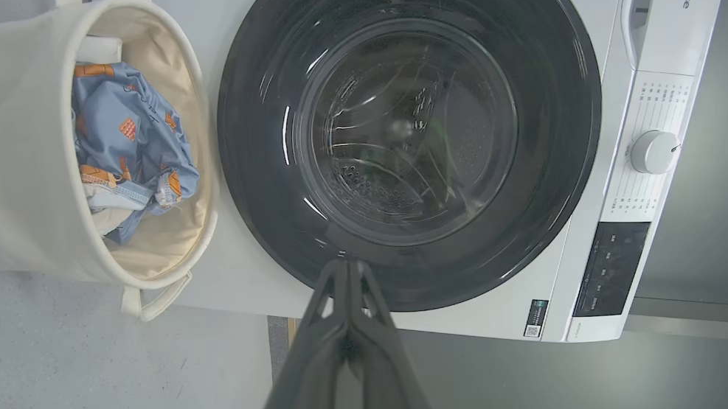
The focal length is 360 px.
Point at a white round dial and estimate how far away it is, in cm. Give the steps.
Pixel: (653, 152)
Edge pixels: (645, 173), (661, 132)
Span in pixels = sqrt((661 - 645)**2 + (173 - 132)**2) = 44 px
True span ~ 5.0 cm
Distance = focal length * true span / span in pixels = 360 * 5.0 / 44 = 40.9 cm
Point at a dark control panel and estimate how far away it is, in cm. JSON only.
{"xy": [606, 269], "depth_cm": 49.8}
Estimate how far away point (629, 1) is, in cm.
37.9
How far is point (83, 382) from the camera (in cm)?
57.9
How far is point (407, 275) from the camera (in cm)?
53.3
